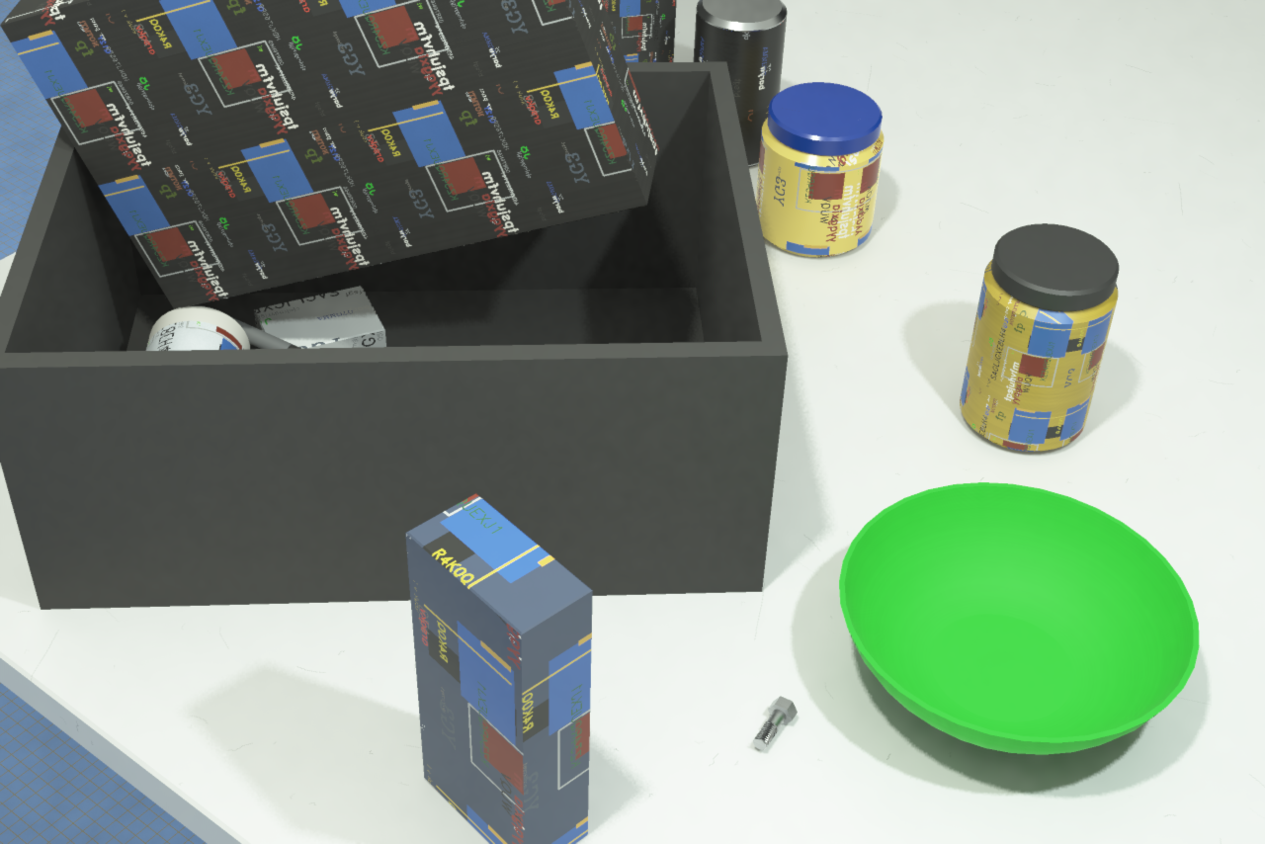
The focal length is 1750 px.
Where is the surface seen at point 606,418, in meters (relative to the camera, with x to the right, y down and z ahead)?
(-0.013, -0.002, 0.901)

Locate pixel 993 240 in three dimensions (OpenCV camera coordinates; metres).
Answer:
(0.261, -0.131, 1.267)

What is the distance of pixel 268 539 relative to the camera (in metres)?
0.941

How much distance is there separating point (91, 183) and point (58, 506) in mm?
231

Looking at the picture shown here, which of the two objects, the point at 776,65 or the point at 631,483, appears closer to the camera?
the point at 631,483

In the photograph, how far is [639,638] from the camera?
0.961m

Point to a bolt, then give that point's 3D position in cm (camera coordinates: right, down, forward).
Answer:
(777,717), at (7.5, 15.3, 90.8)

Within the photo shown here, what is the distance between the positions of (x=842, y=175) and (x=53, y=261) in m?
0.523

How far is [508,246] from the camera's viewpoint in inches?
46.29

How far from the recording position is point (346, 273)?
118.2 cm

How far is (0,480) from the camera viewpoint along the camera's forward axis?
3.422 ft

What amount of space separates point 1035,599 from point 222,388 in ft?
1.503

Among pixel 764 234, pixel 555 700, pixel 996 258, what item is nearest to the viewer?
pixel 555 700

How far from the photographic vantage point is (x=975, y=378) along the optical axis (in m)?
1.078

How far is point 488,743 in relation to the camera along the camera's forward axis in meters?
0.803

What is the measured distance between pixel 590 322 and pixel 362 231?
0.682 feet

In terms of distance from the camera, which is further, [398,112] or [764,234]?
[764,234]

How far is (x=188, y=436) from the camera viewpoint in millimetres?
891
